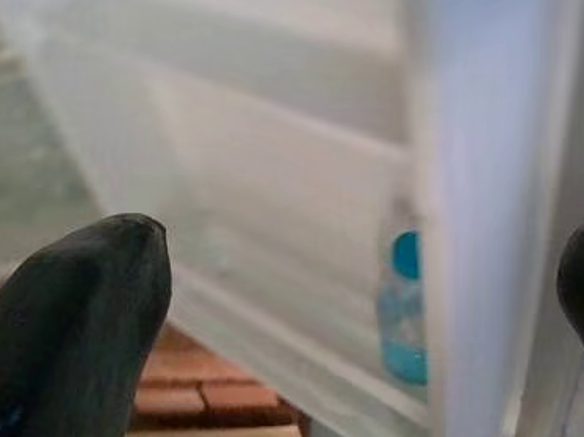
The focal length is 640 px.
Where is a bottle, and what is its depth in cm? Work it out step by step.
Position in the image: (398, 298)
Edges: (392, 211), (405, 381)
Size in the image = √((405 − 392)² + (381 − 211)²) = 170 px
Physical size ≈ 12.3 cm
Depth = focal length × physical size ÷ size in the image = 640 × 12.3 ÷ 170 = 46.3 cm
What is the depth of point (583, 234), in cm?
9.7
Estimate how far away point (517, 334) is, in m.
0.40
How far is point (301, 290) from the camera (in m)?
0.56
